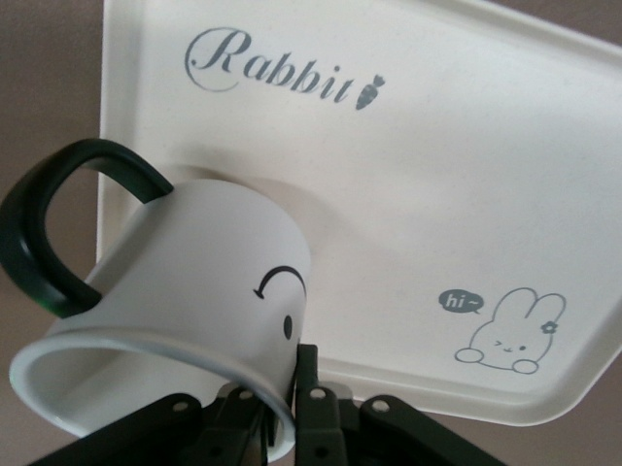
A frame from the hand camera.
[request] Give me the range from the camera to pixel (319,272).
[reply] 21.1 centimeters.
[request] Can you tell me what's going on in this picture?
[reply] A black gripper is at the rim of a white mug with a dark green handle, which is tipped over on a cream tray decorated with a rabbit drawing and lettering.
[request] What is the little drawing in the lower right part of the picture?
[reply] It is a line drawing of a winking bunny with a flower by its ear.
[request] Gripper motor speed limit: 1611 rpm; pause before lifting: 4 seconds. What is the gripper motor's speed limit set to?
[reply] 1611 rpm
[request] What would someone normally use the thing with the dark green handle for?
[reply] Drinking beverages
